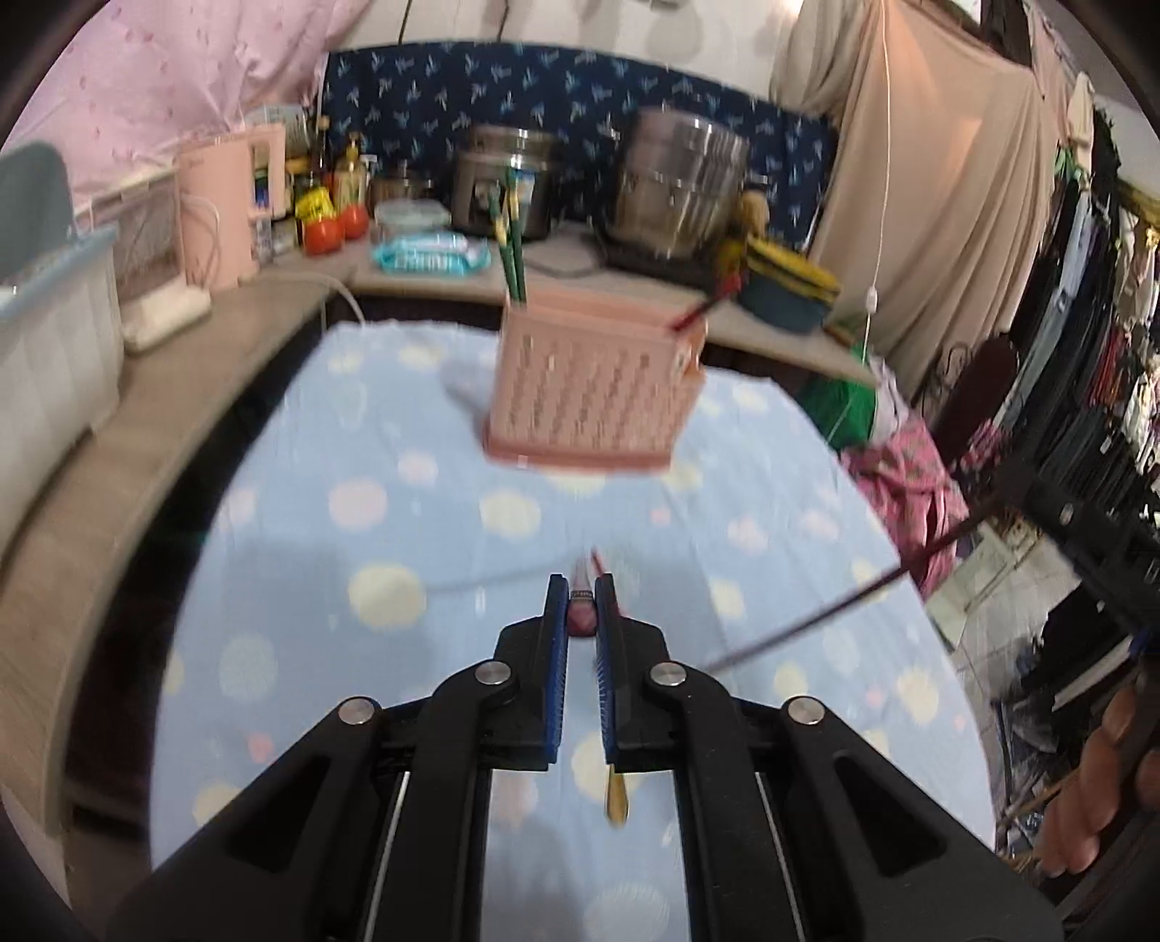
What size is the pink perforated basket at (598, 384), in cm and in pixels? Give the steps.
True span ≈ 16.1 cm
Opposite edges: (585, 469), (610, 295)
Apparent span = sqrt((610 - 585)^2 + (469 - 295)^2) = 176 px
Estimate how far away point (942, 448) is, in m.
1.056
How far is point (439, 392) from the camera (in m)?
0.449
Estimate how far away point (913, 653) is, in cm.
32.6
